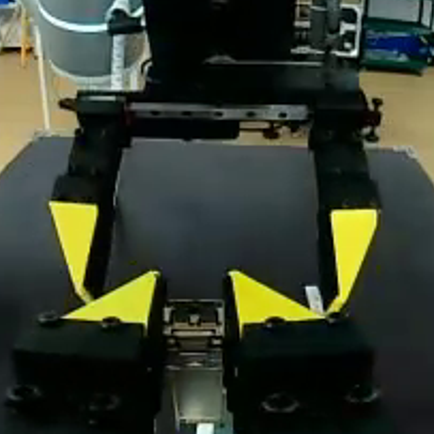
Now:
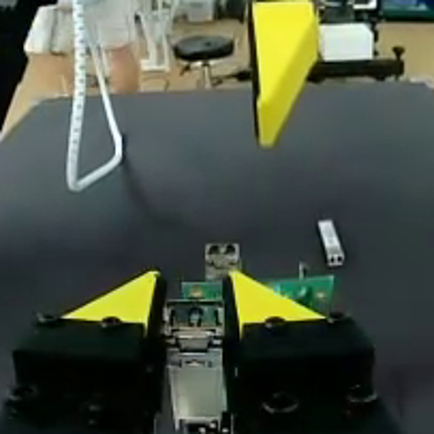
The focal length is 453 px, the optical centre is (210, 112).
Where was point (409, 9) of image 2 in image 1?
[390, 59]
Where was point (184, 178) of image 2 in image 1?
[176, 227]
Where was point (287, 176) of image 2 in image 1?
[272, 232]
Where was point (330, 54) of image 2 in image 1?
hidden
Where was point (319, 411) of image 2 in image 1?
on the gripper
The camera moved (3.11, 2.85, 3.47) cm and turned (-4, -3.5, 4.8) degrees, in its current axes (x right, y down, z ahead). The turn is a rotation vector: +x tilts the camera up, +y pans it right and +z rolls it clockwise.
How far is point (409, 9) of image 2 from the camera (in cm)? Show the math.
Match in image 1: (390, 59)
Lens distortion: too large to triangulate
Depth by eye ≈ 353.1 cm
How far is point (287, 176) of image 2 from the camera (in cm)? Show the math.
Match in image 1: (272, 232)
Lens distortion: small
Without the rotation = (272, 232) rotated by (4, 3.5, -4.8) degrees = (308, 193)
Shift in x = 308 - 287 = 21 px
Pixels from centre = 308 - 210 = 98 px
Depth = (focal length · move right - pixels from centre · move ahead) / shift = (453 · 3.11 - 98 · 3.47) / 21 = (1408.83 - 340.06) / 21 = 1068.77 / 21 = 50.9 cm
